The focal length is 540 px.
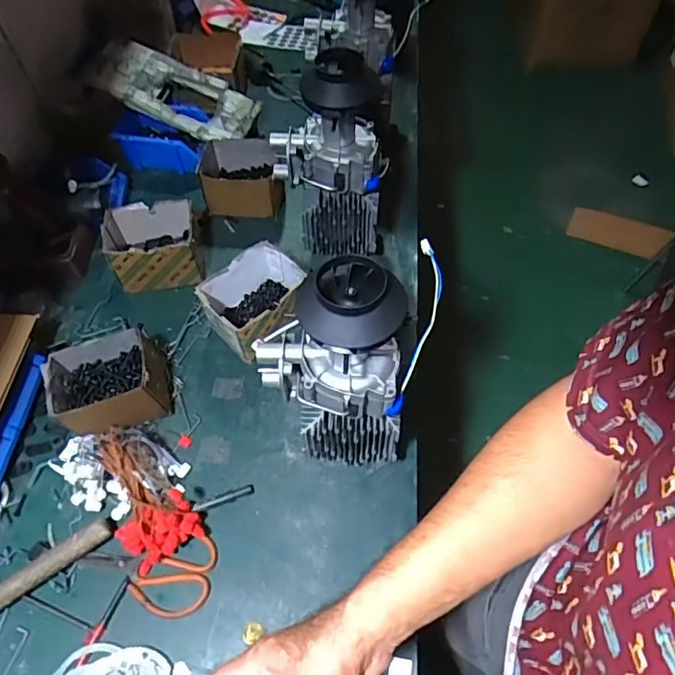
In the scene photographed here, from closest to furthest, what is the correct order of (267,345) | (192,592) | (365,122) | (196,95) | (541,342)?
1. (267,345)
2. (192,592)
3. (365,122)
4. (196,95)
5. (541,342)

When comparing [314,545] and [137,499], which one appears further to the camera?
[314,545]

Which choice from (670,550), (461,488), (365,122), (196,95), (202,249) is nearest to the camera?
(670,550)

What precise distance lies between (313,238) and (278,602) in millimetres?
535

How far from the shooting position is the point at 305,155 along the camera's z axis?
2.569ft

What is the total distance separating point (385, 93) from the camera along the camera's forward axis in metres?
0.95

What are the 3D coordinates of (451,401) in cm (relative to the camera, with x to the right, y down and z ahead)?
(35.5, 19.8, 168.0)

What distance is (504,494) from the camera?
390 mm

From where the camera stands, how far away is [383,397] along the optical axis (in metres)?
0.57

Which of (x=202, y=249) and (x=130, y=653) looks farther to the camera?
(x=202, y=249)

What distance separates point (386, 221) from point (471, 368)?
0.83 meters

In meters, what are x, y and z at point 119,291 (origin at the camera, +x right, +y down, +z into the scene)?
(-0.363, -0.076, 0.903)

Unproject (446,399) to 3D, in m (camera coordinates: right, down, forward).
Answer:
(0.338, 0.193, 1.676)

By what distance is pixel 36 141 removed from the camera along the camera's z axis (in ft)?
3.27

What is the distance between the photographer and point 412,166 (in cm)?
113.8

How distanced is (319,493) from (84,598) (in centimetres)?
31.7

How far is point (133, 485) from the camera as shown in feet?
2.12

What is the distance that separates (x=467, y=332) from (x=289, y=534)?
3.780 ft

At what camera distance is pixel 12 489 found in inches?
29.18

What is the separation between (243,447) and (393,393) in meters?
0.30

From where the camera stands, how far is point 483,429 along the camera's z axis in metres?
1.67

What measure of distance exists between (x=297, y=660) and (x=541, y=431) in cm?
24.3

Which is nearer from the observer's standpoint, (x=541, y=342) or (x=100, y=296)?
(x=100, y=296)
